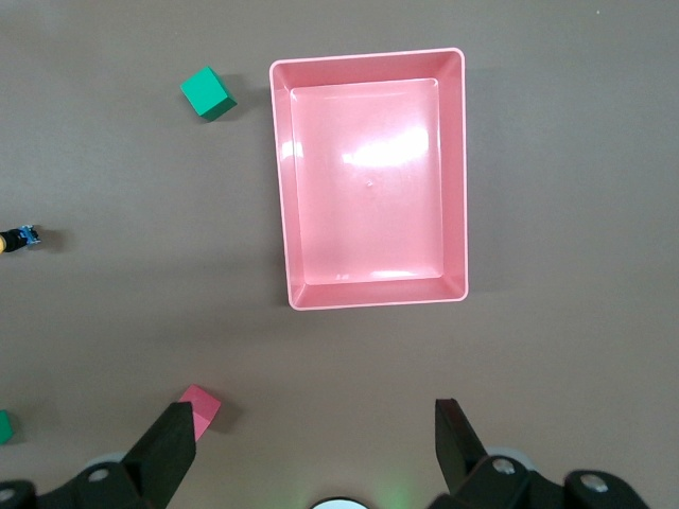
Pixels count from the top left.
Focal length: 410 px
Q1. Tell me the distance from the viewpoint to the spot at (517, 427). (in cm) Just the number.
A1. 68.5

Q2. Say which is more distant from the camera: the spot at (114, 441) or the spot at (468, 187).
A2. spot at (114, 441)

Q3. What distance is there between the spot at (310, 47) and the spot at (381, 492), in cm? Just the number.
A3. 73.6

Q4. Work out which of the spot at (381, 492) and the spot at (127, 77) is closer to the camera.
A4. spot at (127, 77)

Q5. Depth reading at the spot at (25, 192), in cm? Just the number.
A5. 63.7

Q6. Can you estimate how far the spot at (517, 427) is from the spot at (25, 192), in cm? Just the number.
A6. 88.1

